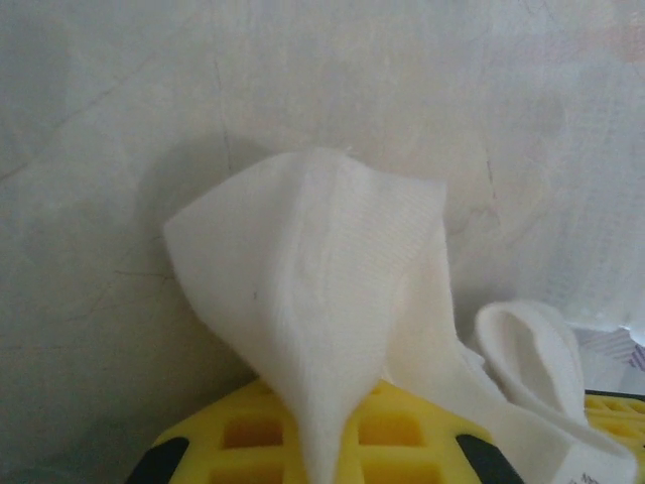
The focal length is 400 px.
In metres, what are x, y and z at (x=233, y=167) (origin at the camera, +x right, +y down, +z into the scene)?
(-0.015, -0.014, 0.071)

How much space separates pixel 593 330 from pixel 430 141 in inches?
12.25

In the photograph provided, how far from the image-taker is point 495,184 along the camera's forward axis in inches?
5.46

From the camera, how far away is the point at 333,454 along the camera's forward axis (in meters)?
0.059

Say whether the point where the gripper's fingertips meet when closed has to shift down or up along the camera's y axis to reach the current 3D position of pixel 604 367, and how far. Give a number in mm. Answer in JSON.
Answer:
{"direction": "down", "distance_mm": 96}

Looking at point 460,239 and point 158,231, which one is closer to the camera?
point 158,231

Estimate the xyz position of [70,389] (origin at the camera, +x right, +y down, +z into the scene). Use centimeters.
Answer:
(-3.9, 2.3, 6.2)

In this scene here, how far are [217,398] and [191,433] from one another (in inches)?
0.71

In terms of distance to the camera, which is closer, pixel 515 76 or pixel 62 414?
pixel 62 414

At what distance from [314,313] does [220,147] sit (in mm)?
33

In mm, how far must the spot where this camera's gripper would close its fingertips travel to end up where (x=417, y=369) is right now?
27

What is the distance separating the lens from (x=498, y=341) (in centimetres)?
13.2

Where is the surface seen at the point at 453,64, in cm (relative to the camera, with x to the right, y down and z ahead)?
(3.6, -4.8, 10.4)

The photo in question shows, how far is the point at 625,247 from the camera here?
0.319 metres

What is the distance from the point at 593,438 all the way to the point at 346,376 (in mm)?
71

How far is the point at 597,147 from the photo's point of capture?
0.203 m

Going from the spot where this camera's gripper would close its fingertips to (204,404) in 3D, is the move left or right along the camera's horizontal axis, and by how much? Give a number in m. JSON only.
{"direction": "left", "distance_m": 0.024}

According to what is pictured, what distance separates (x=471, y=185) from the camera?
12.8cm

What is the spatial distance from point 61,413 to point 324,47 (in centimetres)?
7.9

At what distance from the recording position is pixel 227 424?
68mm

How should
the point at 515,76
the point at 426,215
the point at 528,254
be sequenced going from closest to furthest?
the point at 426,215 < the point at 515,76 < the point at 528,254

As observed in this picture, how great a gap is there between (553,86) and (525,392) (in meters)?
0.113

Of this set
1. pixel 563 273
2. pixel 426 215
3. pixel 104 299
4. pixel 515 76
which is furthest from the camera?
pixel 563 273

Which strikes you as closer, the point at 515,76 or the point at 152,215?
the point at 152,215

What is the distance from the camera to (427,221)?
3.33 inches

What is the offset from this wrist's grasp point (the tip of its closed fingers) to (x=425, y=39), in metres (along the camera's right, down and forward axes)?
(0.026, -0.084, 0.002)

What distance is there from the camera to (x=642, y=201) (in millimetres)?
314
